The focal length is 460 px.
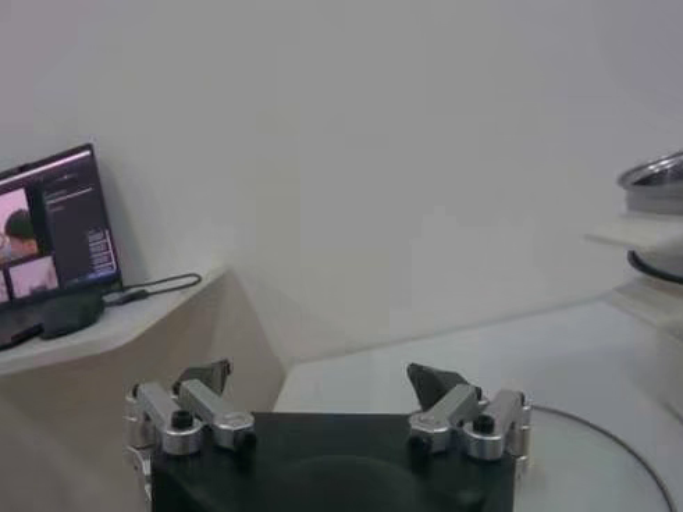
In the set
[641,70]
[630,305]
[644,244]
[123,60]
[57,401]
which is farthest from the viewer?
[57,401]

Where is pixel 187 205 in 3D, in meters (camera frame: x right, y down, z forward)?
(-0.265, -0.087, 0.764)

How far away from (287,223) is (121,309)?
296 millimetres

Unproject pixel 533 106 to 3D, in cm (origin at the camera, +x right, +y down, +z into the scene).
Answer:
(27.6, -21.6, 68.5)

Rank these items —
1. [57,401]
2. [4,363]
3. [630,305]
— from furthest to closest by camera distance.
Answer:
[57,401]
[4,363]
[630,305]

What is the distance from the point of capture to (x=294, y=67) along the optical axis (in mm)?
705

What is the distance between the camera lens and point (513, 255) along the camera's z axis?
0.728m

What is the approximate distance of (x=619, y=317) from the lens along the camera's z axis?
0.655 meters

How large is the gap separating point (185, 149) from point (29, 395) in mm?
603

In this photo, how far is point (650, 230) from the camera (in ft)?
1.164

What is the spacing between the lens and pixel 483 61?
0.679 m

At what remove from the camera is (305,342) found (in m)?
0.790

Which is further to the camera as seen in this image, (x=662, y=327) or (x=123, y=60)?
(x=123, y=60)

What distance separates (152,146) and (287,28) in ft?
0.962

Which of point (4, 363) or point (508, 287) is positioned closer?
point (4, 363)

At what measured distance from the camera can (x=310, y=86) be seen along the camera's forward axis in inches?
27.86

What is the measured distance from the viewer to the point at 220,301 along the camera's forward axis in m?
0.791

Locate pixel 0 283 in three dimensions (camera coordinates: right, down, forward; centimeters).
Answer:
(-61.4, 4.9, 76.8)

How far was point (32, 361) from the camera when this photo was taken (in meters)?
0.456

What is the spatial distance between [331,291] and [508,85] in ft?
1.341

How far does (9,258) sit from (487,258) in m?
0.819

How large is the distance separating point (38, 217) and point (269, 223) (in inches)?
16.09

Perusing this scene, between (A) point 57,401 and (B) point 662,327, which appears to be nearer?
(B) point 662,327
